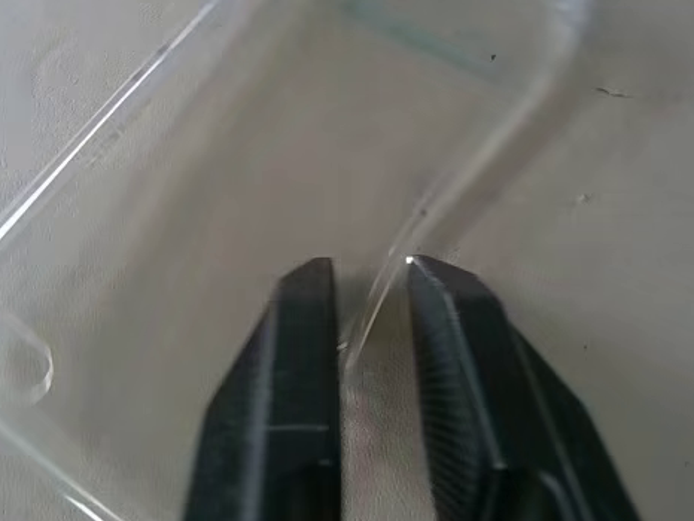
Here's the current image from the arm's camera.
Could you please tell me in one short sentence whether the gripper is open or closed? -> The gripper is open.
Could you estimate how far the point at 91,447 is from the camera, in cm? Round it. -> ~10 centimetres
Is the point at 356,389 further away from the camera than the point at 594,456? (Y/N) -> Y
From where this photo was taken, how far away is the case located at 242,197, in cm? Round it. -> ~11 centimetres
I want to know how far the point at 104,229 is from the camera. Measure in cm. Round it. -> ~11 centimetres
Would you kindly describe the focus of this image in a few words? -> Somewhat soft and blurry.
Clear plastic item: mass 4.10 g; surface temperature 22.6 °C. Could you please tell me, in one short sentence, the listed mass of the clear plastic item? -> The listed mass of the clear plastic item is 4.10 g.
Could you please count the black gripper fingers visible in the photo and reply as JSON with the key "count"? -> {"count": 2}
